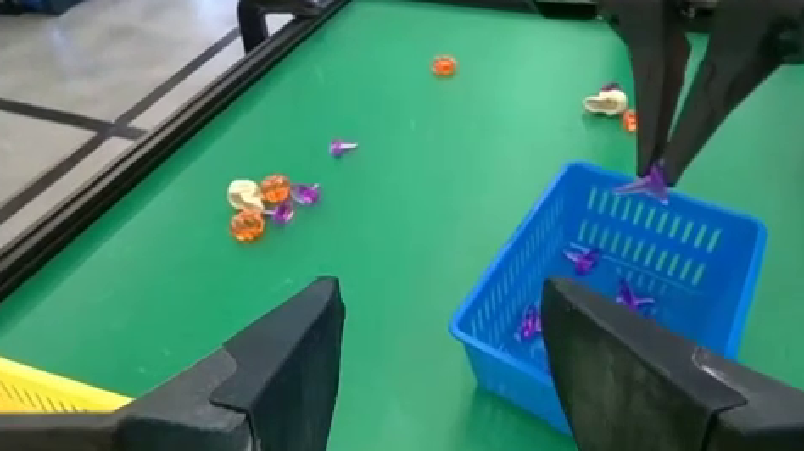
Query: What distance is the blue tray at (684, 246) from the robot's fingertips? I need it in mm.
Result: about 266 millimetres
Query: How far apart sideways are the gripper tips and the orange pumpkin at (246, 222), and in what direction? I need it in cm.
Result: 11.2 centimetres left
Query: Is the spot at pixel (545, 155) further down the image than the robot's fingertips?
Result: no
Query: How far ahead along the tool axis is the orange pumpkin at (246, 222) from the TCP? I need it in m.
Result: about 0.265 metres
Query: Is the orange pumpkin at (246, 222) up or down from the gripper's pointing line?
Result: down
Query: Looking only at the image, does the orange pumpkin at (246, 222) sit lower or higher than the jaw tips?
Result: higher
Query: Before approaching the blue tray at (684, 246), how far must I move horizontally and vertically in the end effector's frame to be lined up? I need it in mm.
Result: 161 millimetres right / 75 millimetres down
